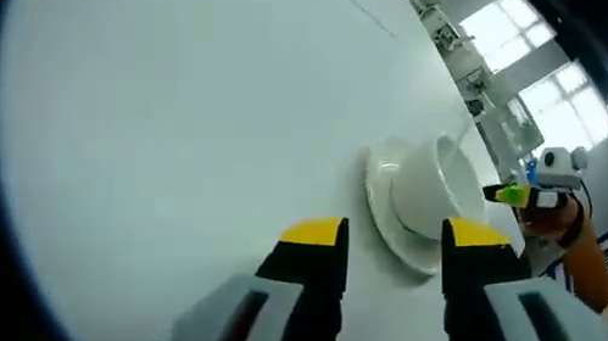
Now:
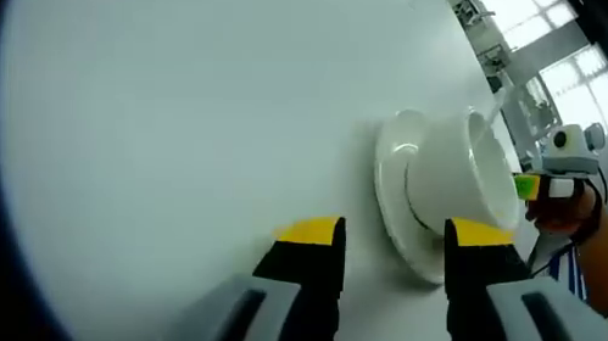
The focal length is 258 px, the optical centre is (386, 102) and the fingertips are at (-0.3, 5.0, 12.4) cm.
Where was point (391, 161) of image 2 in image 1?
[379, 179]
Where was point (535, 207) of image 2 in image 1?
[525, 214]
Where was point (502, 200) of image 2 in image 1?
[474, 209]
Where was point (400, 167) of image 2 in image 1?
[386, 184]
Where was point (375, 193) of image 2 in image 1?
[369, 206]
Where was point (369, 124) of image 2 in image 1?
[357, 150]
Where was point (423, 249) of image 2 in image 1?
[416, 253]
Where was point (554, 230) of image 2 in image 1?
[542, 234]
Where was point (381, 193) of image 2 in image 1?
[374, 206]
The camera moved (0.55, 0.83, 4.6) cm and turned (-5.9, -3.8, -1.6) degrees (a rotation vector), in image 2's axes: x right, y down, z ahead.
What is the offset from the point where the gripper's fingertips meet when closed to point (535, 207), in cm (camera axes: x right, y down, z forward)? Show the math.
In image 1: (525, 214)
Lens distortion: too large to triangulate
Depth ≈ 25.3 cm
Right of the camera ≈ 17.8 cm
Down from the camera ≈ 12.6 cm
Offset = (right, down, depth) - fingertips = (17.8, 12.6, 25.3) - (-0.3, 5.0, 12.4) = (18.1, 7.6, 12.9) cm
Between the fingers? no
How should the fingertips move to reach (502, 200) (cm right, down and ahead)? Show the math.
In image 1: (474, 209)
Lens distortion: too large to triangulate
Depth ≈ 18.8 cm
Right of the camera ≈ 9.6 cm
Down from the camera ≈ 8.1 cm
Offset = (right, down, depth) - fingertips = (9.6, 8.1, 18.8) - (-0.3, 5.0, 12.4) = (9.9, 3.1, 6.4) cm
Between the fingers? no
